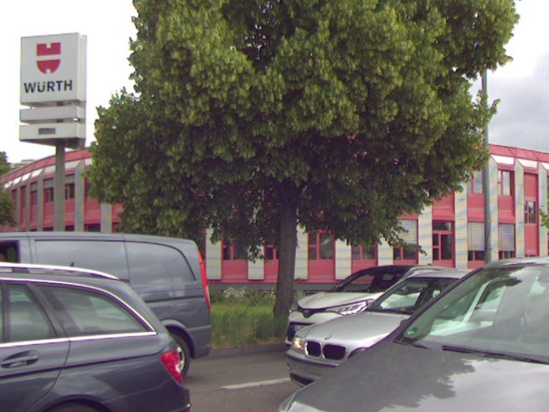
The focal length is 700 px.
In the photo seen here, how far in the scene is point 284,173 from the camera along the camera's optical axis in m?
15.6

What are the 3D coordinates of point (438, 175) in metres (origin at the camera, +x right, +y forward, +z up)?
(3.88, 16.68, 0.68)

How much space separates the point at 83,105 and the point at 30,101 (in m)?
1.82

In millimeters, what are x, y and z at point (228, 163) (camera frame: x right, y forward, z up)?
(-870, 13400, 757)

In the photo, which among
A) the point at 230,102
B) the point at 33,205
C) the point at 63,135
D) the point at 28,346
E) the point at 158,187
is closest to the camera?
the point at 28,346

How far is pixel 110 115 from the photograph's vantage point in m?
14.1

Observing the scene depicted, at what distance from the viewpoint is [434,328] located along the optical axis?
4.30 m

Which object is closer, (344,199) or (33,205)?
(344,199)

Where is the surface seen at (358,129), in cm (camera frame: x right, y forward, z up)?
(157, 1333, 137)

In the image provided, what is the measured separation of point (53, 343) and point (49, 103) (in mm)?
20207

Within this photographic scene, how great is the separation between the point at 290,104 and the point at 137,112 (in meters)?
3.28

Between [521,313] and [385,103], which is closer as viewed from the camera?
[521,313]

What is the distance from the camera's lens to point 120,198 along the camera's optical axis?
1595cm

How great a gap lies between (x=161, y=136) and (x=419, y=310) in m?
10.8

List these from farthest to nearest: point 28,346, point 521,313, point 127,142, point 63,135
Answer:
point 63,135
point 127,142
point 521,313
point 28,346

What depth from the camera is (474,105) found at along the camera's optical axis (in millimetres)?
16793

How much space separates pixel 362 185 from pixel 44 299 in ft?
40.5

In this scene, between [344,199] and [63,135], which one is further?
[63,135]

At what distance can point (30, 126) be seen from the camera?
2241 centimetres

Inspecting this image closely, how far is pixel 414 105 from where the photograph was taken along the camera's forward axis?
12.8 metres

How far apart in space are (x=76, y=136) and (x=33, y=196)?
845 inches

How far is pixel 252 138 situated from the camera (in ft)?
41.4

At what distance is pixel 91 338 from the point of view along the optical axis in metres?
4.31
